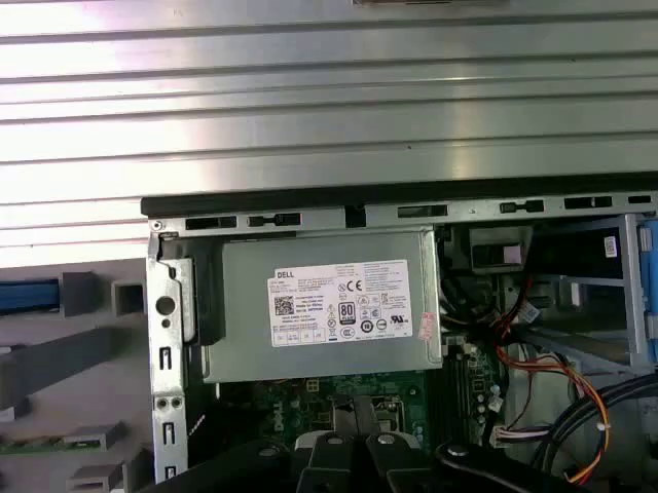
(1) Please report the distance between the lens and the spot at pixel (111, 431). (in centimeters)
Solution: Somewhere near 35.2cm.
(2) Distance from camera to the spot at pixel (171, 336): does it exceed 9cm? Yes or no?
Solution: Yes
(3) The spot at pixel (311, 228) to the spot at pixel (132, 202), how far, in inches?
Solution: Roughly 9.6in.
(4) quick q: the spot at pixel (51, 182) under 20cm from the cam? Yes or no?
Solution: No
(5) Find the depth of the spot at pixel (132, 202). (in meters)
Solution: About 0.380m.
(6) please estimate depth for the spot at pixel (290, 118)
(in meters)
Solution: It's roughly 0.386m from the lens.
